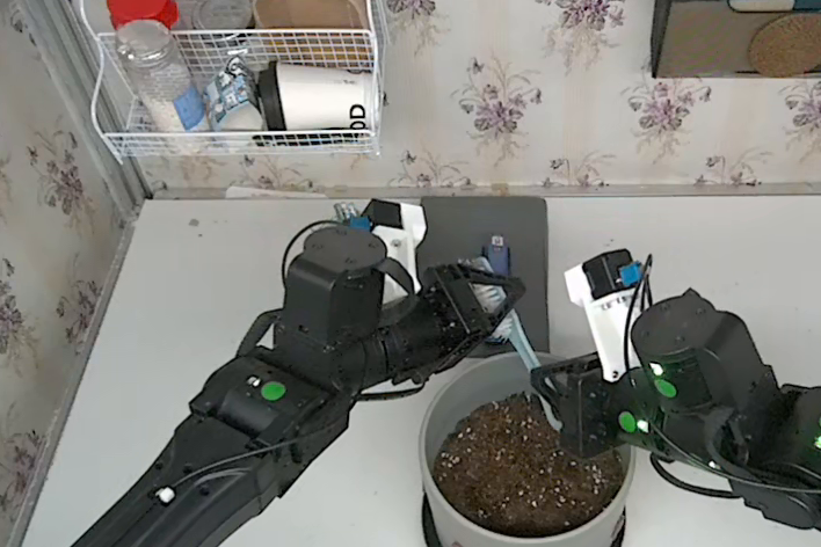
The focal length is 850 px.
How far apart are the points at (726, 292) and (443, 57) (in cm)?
48.4
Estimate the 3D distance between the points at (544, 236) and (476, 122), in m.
0.191
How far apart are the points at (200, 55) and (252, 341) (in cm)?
49.7
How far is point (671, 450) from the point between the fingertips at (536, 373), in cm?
16.5
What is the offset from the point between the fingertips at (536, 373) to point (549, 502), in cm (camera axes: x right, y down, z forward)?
1.5, 13.8, 10.8
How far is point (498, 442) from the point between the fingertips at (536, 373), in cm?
18.3
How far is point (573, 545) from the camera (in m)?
0.726
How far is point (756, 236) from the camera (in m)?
1.196
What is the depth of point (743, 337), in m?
0.518
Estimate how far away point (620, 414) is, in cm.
60.6
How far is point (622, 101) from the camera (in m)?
1.167
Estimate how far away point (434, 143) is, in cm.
120.9
